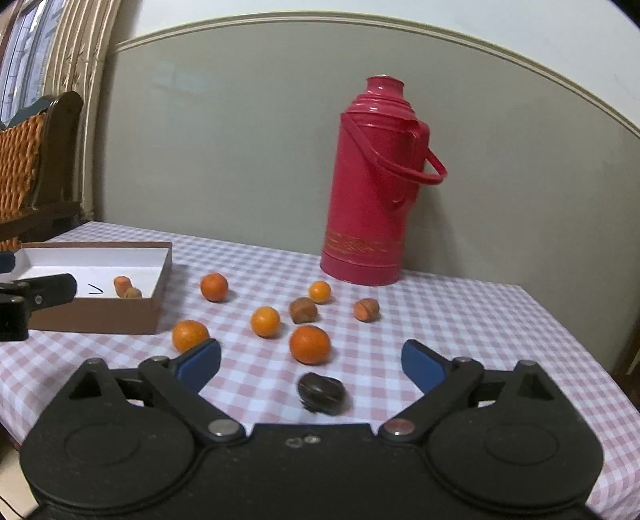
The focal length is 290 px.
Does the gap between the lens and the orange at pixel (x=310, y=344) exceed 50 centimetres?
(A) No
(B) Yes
(A) No
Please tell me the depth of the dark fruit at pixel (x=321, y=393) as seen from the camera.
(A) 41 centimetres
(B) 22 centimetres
(B) 22 centimetres
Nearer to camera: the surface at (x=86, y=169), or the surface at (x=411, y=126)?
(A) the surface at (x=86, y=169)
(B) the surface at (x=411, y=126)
(B) the surface at (x=411, y=126)
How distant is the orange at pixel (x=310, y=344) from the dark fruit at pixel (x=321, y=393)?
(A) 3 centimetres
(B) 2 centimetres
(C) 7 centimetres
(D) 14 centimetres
(C) 7 centimetres
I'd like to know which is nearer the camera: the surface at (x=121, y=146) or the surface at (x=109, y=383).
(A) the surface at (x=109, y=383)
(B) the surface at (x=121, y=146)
(A) the surface at (x=109, y=383)
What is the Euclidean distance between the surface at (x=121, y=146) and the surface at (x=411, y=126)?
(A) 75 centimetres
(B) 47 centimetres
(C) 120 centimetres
(A) 75 centimetres
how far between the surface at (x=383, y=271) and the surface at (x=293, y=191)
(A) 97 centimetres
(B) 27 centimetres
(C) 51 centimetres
(B) 27 centimetres
